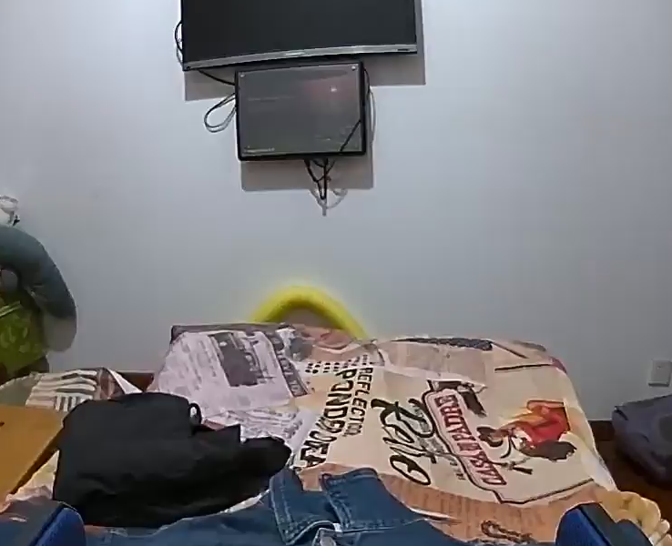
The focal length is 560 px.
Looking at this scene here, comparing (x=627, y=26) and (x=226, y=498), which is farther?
(x=627, y=26)

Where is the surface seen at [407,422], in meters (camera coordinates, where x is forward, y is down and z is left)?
(0.860, 0.234, -0.114)

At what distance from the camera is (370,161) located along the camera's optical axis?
1713 millimetres

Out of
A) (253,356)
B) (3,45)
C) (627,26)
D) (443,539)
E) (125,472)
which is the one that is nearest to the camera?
(443,539)

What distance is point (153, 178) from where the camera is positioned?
5.907 feet

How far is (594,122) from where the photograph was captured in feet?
5.252

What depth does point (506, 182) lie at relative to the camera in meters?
1.674

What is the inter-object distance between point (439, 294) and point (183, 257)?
848 millimetres

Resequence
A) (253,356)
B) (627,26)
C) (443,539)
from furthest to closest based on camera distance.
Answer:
(627,26)
(253,356)
(443,539)

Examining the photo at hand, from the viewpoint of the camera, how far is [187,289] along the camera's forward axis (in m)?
1.856

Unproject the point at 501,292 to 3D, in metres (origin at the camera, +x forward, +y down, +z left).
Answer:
(1.742, 0.054, -0.526)

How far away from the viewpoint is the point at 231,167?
1.765 metres

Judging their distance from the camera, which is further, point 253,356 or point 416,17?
point 416,17

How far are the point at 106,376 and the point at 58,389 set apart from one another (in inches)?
5.45

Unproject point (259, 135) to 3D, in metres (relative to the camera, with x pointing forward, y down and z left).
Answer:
(1.661, -0.422, 0.228)

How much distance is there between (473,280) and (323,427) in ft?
3.449

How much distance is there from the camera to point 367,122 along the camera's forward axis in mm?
1686

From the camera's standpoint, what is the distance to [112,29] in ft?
5.630

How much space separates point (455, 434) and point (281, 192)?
3.657 ft

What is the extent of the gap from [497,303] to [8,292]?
1640 millimetres

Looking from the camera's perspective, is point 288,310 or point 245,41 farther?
point 288,310

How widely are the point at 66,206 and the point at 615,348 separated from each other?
6.467 ft

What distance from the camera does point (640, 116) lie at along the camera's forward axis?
1.575 meters
